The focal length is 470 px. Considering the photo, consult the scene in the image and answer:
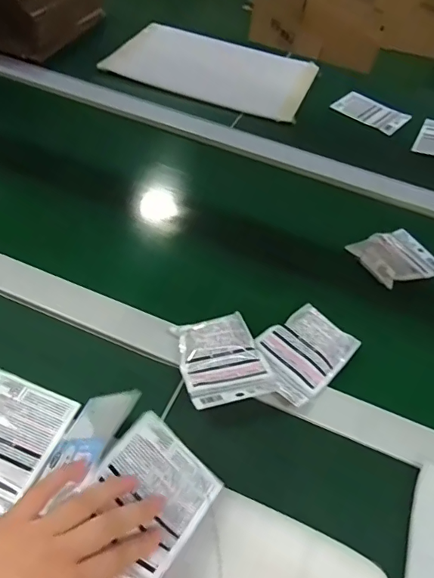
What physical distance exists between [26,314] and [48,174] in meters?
0.472

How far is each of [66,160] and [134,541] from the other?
0.878m

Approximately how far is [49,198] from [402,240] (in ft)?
2.469

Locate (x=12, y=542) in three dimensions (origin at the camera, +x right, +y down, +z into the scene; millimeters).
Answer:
(-141, 175, 316)

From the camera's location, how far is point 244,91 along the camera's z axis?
0.993 m

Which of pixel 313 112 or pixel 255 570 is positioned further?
pixel 313 112

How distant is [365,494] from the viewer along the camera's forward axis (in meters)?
0.435

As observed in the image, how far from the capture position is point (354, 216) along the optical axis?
33.67 inches

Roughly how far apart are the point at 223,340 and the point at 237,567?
0.226 m

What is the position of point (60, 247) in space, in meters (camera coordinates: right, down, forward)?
(-0.375, -0.099, 1.112)

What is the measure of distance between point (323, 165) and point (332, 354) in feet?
1.457

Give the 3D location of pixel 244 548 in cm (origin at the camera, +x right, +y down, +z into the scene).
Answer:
(2.5, 23.1, 41.1)

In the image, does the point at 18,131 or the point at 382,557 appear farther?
the point at 18,131

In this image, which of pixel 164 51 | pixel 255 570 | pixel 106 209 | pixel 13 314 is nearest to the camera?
pixel 255 570

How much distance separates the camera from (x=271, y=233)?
90.5 centimetres

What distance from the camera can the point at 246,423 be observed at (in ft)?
1.597

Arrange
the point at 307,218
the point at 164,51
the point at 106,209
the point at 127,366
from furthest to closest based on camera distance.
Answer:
the point at 106,209 → the point at 164,51 → the point at 307,218 → the point at 127,366

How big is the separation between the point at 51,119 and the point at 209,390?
75.5 cm

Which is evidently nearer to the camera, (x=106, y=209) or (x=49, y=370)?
(x=49, y=370)

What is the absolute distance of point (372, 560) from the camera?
411mm

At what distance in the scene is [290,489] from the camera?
1.497 feet

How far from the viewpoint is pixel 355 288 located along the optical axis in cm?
86.2

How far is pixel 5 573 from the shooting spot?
0.305 m
